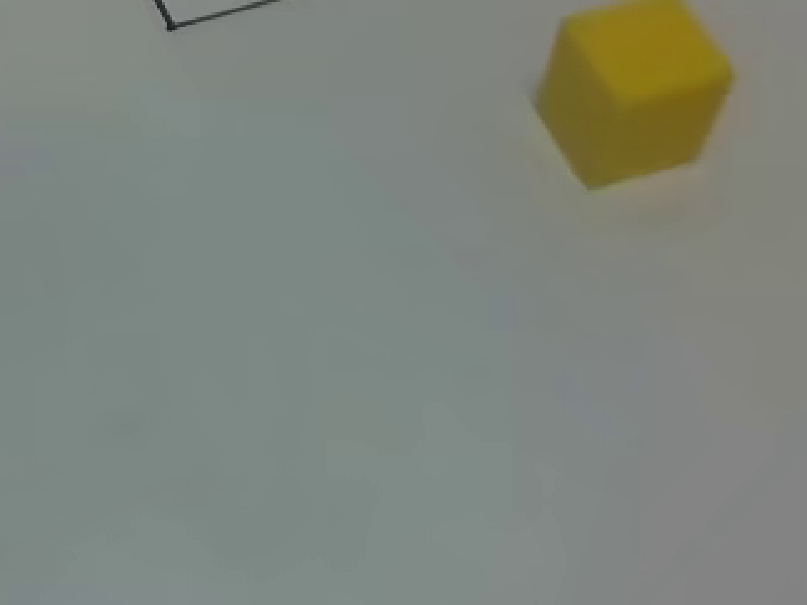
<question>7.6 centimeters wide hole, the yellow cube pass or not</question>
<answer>Yes</answer>
